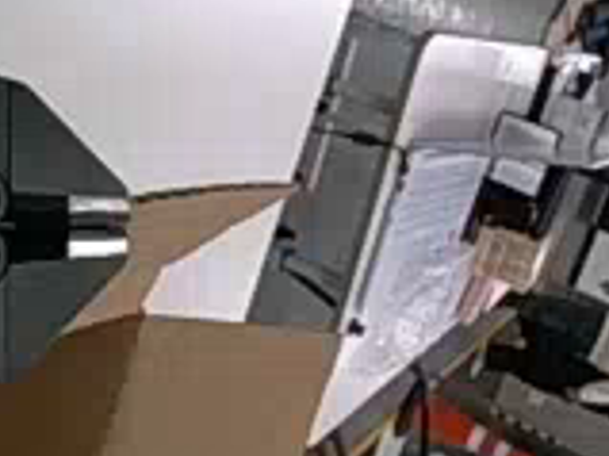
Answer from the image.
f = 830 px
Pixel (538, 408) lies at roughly 7956 mm from the camera.
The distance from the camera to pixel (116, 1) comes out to 370 mm.
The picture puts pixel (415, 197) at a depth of 1104 mm.
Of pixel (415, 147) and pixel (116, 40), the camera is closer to pixel (116, 40).
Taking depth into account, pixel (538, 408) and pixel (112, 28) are 8169 mm apart.
